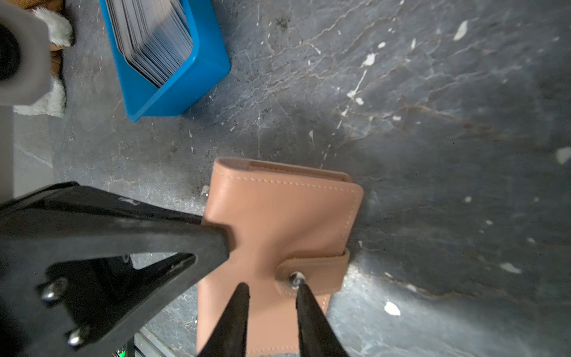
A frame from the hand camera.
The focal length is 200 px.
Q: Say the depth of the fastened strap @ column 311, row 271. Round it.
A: 11 cm.
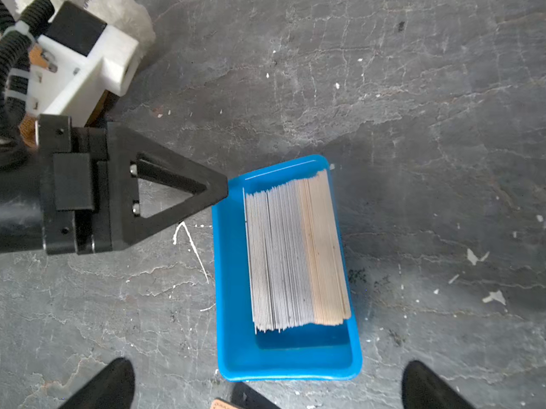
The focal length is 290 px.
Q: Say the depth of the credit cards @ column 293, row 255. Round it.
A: 18 cm.
